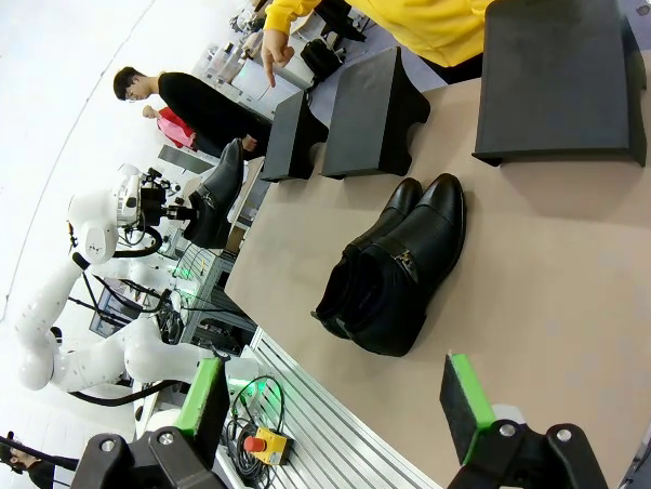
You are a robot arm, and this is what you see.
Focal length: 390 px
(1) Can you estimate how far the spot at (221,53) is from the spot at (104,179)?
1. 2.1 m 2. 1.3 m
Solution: 1.
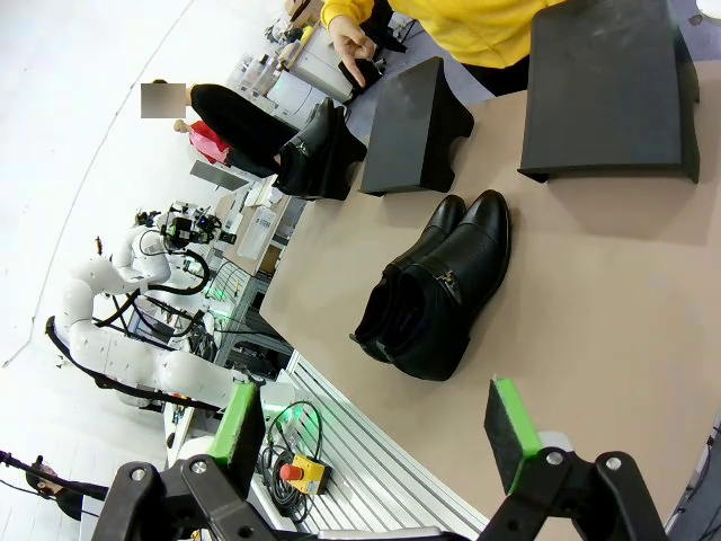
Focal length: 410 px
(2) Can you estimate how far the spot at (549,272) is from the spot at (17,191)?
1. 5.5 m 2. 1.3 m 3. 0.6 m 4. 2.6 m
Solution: 1.
